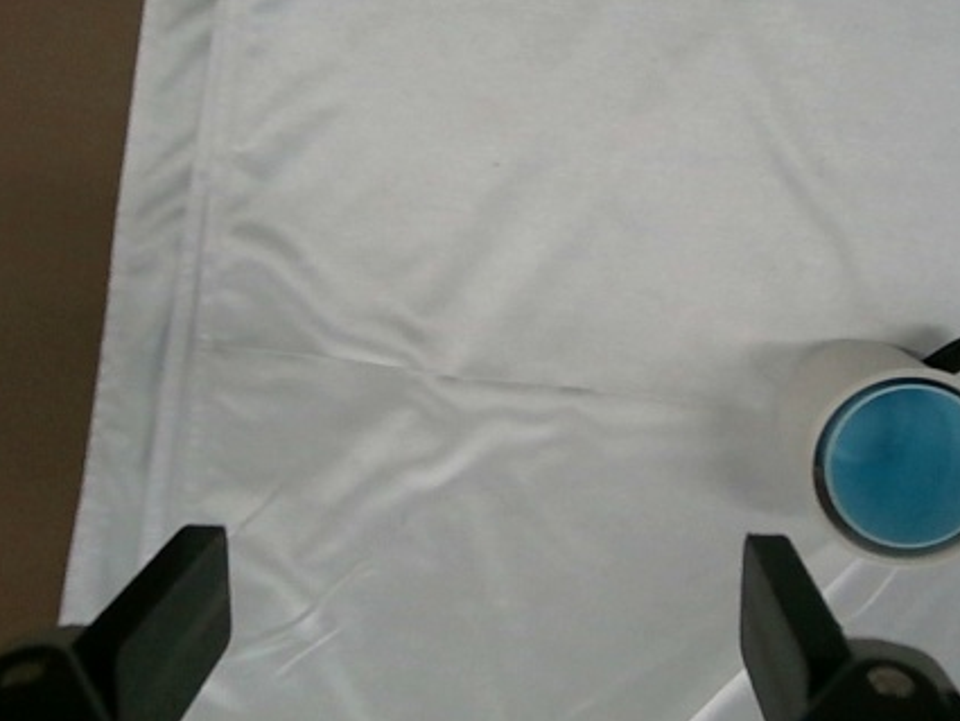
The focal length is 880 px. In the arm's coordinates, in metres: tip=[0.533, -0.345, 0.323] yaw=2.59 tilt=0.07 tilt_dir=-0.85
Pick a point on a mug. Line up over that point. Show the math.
Mug: at (909, 468)
Going straight down, the gripper lands at: (565, 315)
Error right in the picture ≈ 0.170 m
Error up in the picture ≈ -0.069 m
Picture right, in the arm's axes = (cos(yaw), sin(yaw)) = (cos(2.59), sin(2.59)) = (-0.852, 0.524)
Picture up, in the arm's axes = (-sin(yaw), cos(yaw)) = (-0.524, -0.852)
Move = error right × picture right + error up × picture up = 0.170 × (-0.852, 0.524) + (-0.069) × (-0.524, -0.852) = (-0.109, 0.148) m
Target = tip + move = (0.533, -0.345) + (-0.109, 0.148) = (0.424, -0.197) m
Distance to move = √((-0.109)² + 0.148²) = 0.184 m
Lined up already (within 0.02 m)? 0.184 ≥ 0.02, so no
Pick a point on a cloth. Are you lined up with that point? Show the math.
Cloth: at (604, 62)
Going straight down, the gripper lands at: (565, 315)
Error right in the picture ≈ 0.024 m
Error up in the picture ≈ 0.138 m
Picture right, in the arm's axes = (cos(yaw), sin(yaw)) = (cos(2.59), sin(2.59)) = (-0.852, 0.524)
Picture up, in the arm's axes = (-sin(yaw), cos(yaw)) = (-0.524, -0.852)
Move = error right × picture right + error up × picture up = 0.024 × (-0.852, 0.524) + 0.138 × (-0.524, -0.852) = (-0.093, -0.105) m
Target = tip + move = (0.533, -0.345) + (-0.093, -0.105) = (0.440, -0.450) m
Distance to move = √((-0.093)² + (-0.105)²) = 0.140 m
Lined up (within 0.02 m)? 0.140 ≥ 0.02, so no
